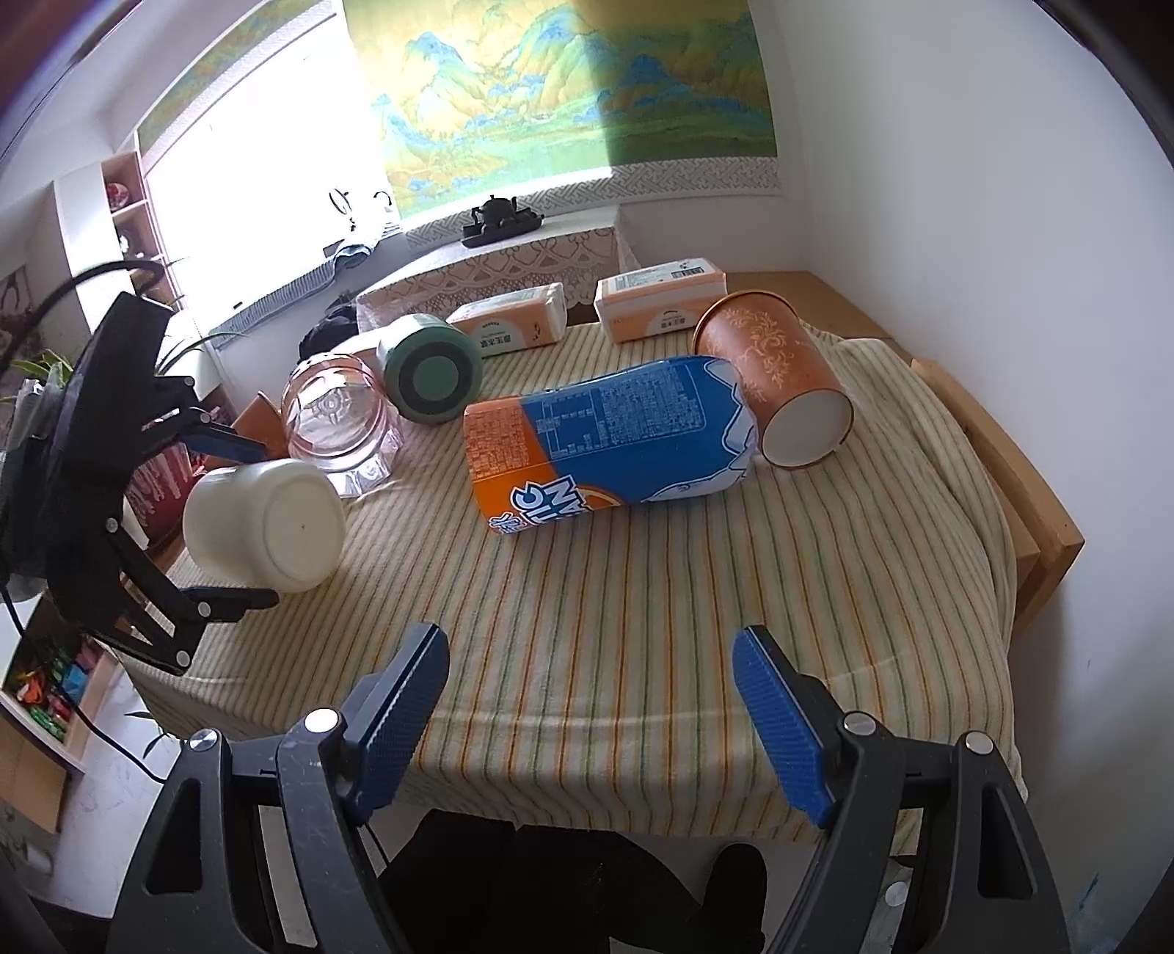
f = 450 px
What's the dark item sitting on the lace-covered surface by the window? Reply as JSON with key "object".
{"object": "teapot on a tray"}
I'd like to know the width of the orange-and-blue snack bag located at (610,445).
My estimate is 0.06m.
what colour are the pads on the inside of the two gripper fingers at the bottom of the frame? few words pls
Blue
Along its longest axis, how long is the orange-and-blue snack bag located at (610,445)?
It comes to about 0.12m.
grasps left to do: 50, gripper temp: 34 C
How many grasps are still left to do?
There are 50 grasps left to do.
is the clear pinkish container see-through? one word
Yes
